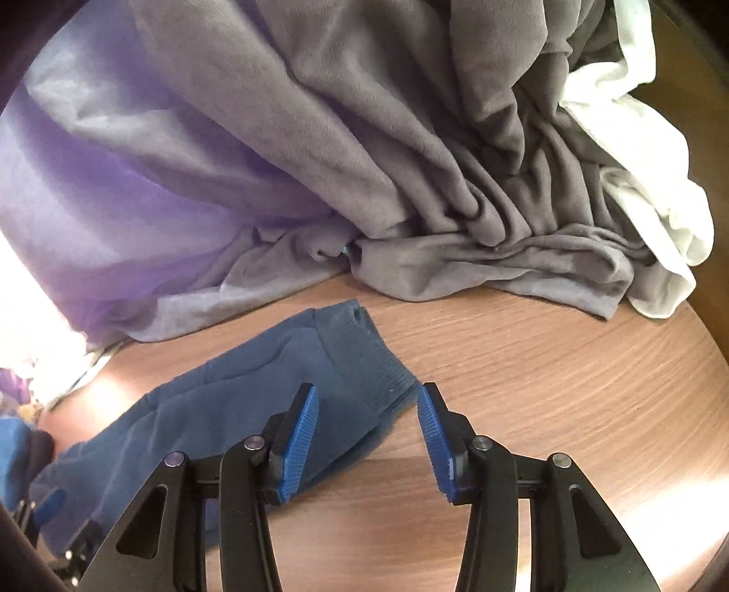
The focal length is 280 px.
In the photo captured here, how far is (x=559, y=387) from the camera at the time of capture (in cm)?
13.6

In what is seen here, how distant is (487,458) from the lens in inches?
2.65

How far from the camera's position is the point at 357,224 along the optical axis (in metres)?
0.195

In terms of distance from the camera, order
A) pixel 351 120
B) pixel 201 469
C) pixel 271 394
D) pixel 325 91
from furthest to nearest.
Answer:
pixel 271 394 > pixel 351 120 > pixel 325 91 > pixel 201 469

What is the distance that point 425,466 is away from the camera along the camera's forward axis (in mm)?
132

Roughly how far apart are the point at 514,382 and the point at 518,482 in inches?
3.88

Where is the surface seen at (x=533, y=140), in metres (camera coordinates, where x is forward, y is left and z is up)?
(0.131, -0.105, 0.109)

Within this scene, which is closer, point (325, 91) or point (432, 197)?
point (325, 91)

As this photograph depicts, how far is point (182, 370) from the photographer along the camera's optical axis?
9.36 inches

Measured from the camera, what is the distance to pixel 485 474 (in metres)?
0.062

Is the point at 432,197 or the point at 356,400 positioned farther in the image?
the point at 432,197

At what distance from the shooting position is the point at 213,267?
0.926 ft

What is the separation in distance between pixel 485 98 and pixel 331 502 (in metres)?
0.231

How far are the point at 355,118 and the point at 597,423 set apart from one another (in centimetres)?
21.3

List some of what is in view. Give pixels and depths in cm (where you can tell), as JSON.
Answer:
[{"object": "pants", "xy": [219, 410], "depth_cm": 15.0}, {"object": "white cloth", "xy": [647, 173]}]

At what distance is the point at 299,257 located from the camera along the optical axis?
0.859ft

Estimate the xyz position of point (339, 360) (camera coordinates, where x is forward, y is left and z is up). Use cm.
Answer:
(15.5, 1.6, -2.7)

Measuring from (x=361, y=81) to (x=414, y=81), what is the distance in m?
0.030
